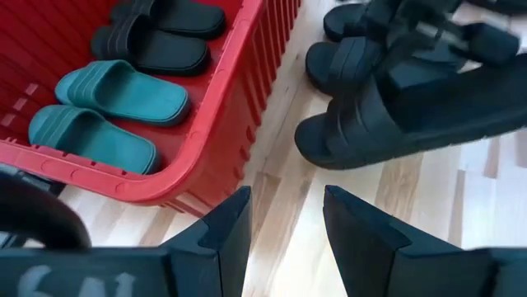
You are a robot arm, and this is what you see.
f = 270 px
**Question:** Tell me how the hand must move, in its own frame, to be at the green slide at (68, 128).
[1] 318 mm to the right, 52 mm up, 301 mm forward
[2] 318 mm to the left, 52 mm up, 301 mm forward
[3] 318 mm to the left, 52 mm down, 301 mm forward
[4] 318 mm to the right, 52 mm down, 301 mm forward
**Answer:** 3

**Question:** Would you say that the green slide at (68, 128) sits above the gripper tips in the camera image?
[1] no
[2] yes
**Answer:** 2

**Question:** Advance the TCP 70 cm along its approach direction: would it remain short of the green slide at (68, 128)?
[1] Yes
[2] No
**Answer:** 2

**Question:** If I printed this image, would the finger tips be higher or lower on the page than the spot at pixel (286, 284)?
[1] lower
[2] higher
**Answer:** 2

